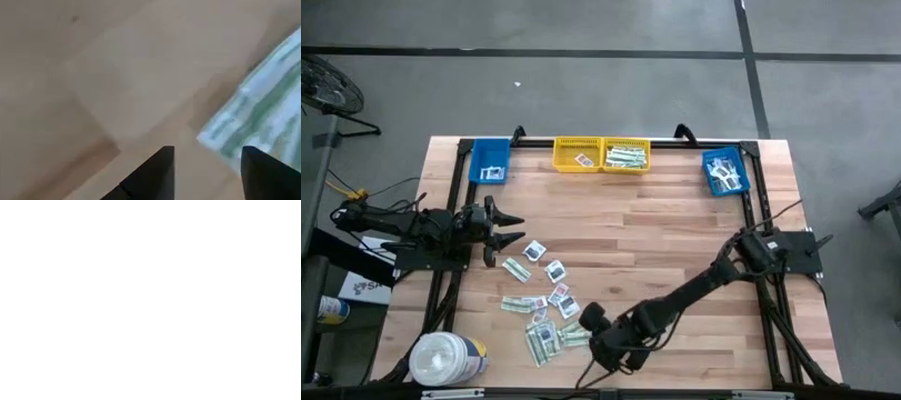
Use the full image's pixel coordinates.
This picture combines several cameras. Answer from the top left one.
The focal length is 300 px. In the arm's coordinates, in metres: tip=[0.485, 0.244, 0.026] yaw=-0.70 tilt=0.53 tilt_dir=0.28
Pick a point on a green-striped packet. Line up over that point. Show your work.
Green-striped packet: pixel (289, 100)
Spot straight below the gripper: (190, 150)
Offset right in the image ≈ 0.052 m
Offset up in the image ≈ 0.024 m
Image right, in the arm's axes = (cos(yaw), sin(yaw)) = (cos(-0.70), sin(-0.70)) = (0.765, -0.644)
Image up, in the arm's axes = (-sin(yaw), cos(yaw)) = (0.644, 0.765)
Move = offset right × image right + offset up × image up = 0.052 × (0.765, -0.644) + 0.024 × (0.644, 0.765) = (0.055, -0.015) m
Target = tip + move = (0.485, 0.244) + (0.055, -0.015) = (0.540, 0.229) m
Distance to move = √(0.055² + (-0.015)²) = 0.057 m
Lined up already (within 0.02 m)? 0.057 ≥ 0.02, so no
